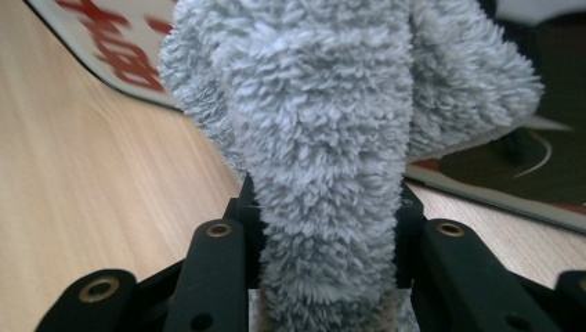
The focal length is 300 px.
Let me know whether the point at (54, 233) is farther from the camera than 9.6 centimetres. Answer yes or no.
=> yes
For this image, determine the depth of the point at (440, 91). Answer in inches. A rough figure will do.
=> Estimated at 3 inches.
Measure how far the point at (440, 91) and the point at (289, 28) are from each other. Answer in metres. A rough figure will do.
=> Close to 0.04 metres.
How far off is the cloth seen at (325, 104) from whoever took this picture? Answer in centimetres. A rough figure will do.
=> Somewhere near 6 centimetres.
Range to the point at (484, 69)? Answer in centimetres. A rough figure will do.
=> Around 6 centimetres.
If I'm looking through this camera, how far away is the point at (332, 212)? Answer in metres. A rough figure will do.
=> I'd say 0.07 metres.
